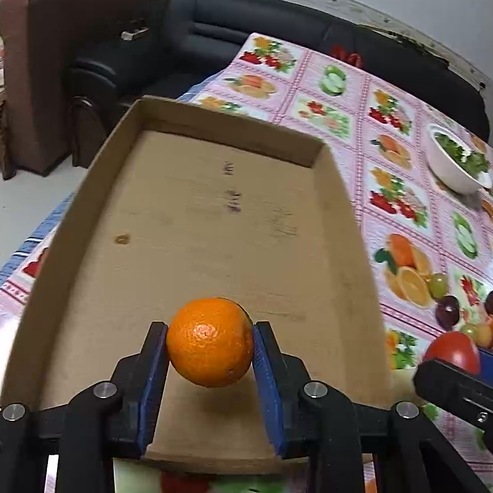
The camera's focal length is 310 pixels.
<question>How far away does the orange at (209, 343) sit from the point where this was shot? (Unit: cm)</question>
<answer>about 10.1 cm</answer>
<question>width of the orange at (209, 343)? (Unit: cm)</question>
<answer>about 3.2 cm</answer>
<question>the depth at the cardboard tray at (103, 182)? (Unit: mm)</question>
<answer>about 237 mm</answer>
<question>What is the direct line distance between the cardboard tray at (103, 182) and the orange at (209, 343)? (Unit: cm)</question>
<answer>about 18.2 cm</answer>
